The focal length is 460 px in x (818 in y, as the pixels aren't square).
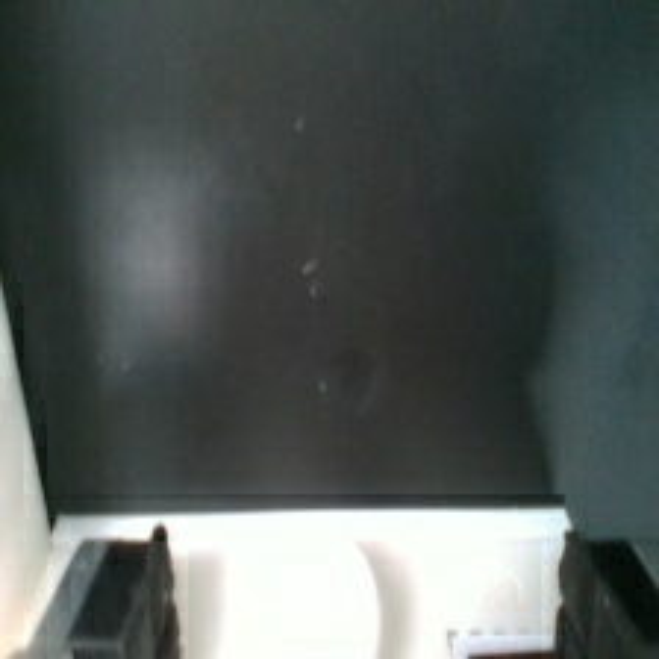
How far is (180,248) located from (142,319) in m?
0.012

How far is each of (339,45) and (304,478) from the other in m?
0.048

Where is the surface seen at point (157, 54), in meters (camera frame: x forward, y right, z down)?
(0.075, -0.029, -0.025)

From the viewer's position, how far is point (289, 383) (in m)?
0.095

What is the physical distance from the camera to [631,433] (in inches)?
4.08

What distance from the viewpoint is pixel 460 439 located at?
10.2 cm

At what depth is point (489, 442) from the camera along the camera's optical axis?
0.102 metres

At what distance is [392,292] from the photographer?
9.0cm

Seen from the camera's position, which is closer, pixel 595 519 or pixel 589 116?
pixel 589 116

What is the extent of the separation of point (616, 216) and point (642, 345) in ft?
0.066

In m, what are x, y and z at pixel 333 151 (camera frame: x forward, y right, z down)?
(0.081, 0.000, -0.017)

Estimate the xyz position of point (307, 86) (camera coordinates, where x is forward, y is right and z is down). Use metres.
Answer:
(0.078, -0.004, -0.022)

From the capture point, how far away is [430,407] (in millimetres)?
99

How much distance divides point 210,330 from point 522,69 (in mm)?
62

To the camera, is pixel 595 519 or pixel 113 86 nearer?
pixel 113 86

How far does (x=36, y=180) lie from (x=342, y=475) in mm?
65

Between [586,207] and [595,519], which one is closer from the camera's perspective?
[586,207]

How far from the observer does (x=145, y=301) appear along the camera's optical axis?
0.288 feet

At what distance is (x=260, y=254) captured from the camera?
86 mm

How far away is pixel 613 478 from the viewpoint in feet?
0.352
